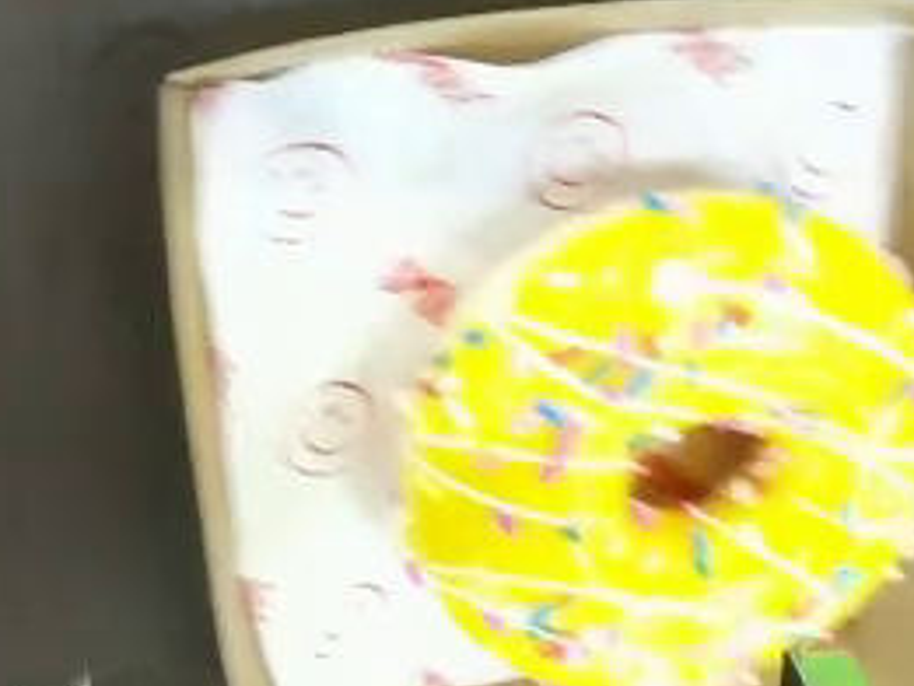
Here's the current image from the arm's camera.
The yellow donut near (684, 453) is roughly 3.6 in across.
